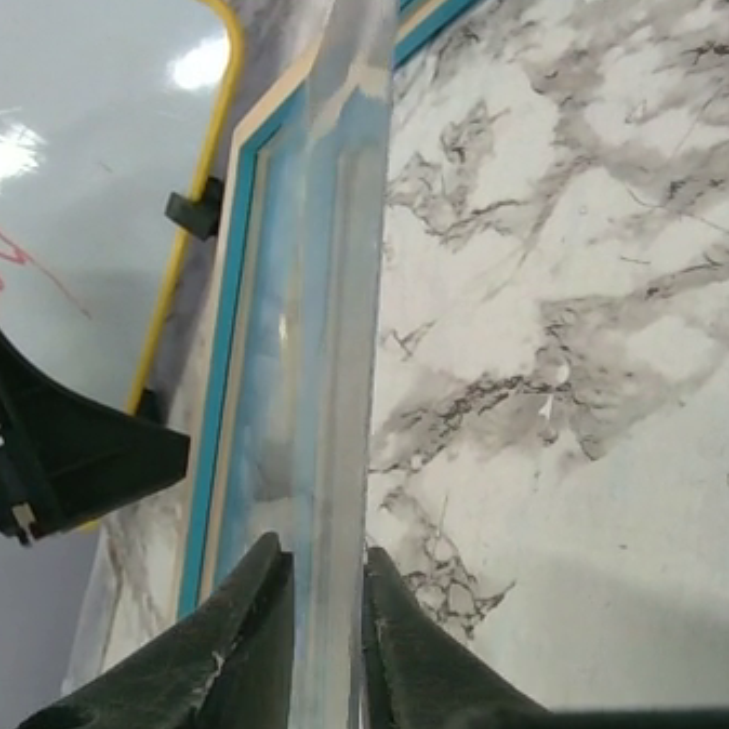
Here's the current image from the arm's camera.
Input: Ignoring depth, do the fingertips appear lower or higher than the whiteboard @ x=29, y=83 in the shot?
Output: lower
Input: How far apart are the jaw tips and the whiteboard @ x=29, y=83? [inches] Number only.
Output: 16.2
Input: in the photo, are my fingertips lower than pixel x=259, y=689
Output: no
